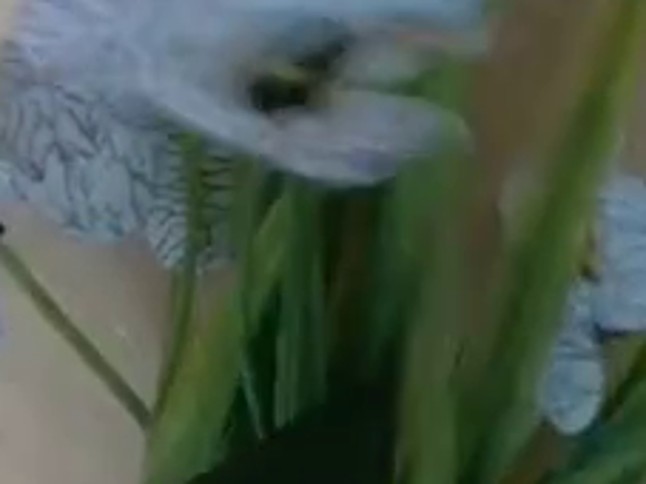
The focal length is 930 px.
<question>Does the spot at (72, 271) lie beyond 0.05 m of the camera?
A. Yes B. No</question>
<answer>A. Yes</answer>
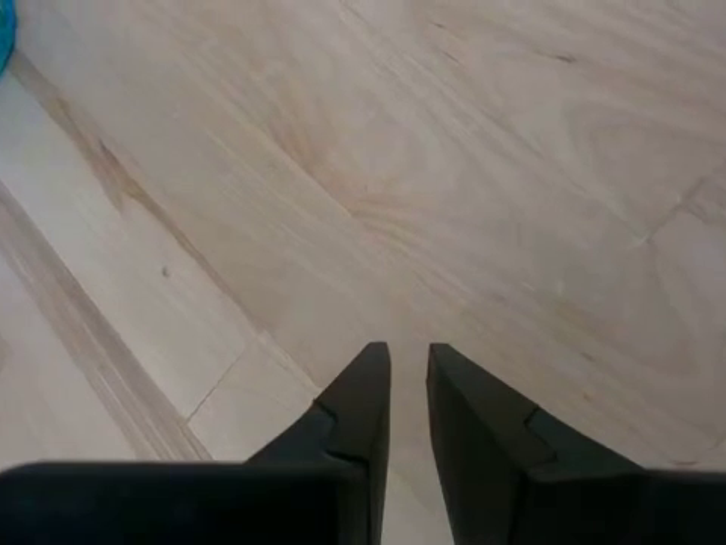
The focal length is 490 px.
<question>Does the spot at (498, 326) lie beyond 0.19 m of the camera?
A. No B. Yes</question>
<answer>A. No</answer>
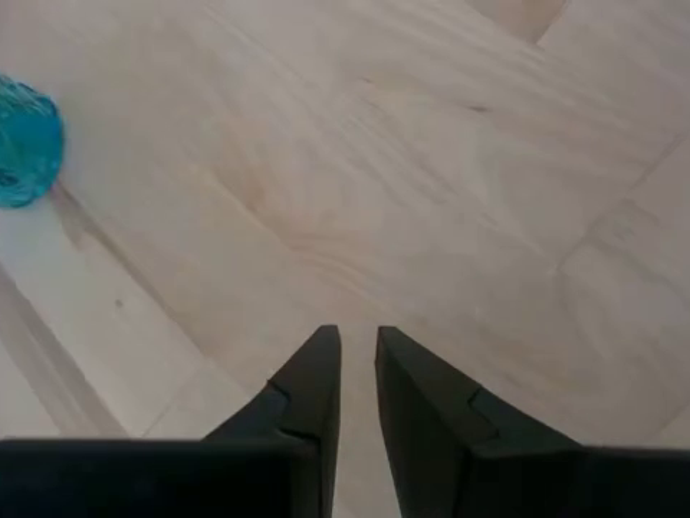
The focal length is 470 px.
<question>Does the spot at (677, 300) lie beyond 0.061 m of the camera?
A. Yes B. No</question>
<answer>A. Yes</answer>
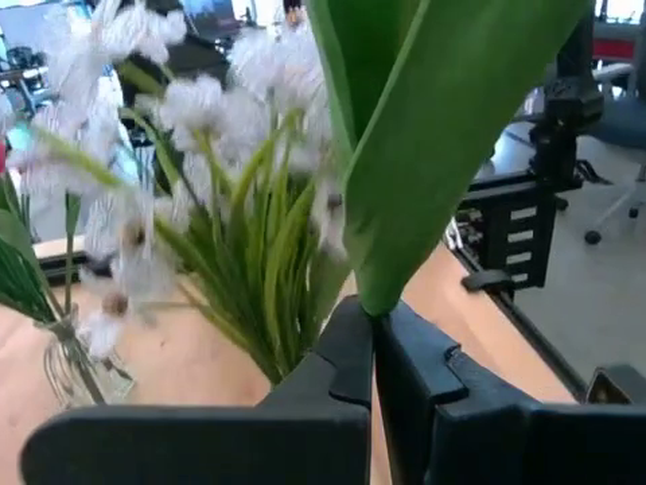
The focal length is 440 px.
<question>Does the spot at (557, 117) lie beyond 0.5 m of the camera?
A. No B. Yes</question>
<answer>B. Yes</answer>
